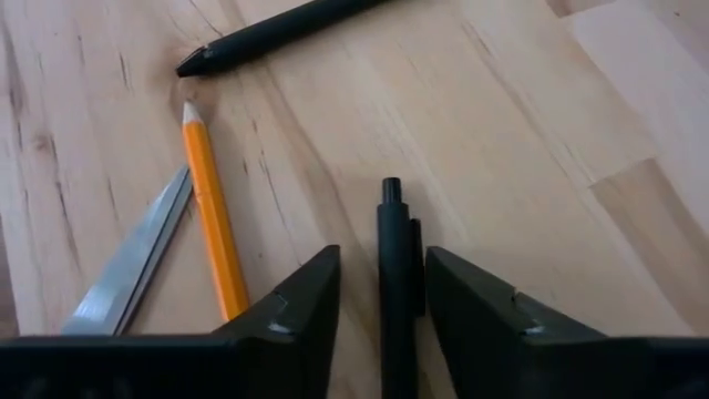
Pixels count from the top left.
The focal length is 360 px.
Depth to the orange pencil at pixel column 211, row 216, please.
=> 10.6 cm
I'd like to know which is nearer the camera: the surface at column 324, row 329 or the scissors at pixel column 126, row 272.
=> the surface at column 324, row 329
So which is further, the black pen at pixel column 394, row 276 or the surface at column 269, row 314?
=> the black pen at pixel column 394, row 276
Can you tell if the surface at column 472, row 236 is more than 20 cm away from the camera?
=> no
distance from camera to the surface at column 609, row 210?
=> 12.3 cm
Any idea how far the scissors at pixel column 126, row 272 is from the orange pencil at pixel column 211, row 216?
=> 2.8 cm
